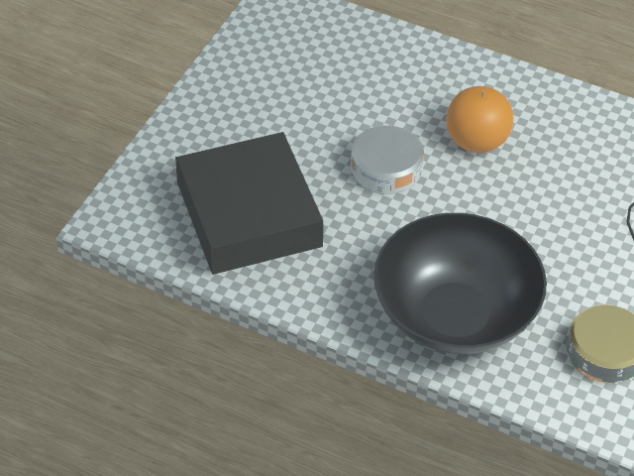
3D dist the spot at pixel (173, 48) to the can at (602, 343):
1.56 m
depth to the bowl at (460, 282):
1.82 m
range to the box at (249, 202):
1.84 m
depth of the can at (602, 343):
1.73 m
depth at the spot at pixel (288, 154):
1.89 m
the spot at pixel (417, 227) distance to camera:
1.81 m
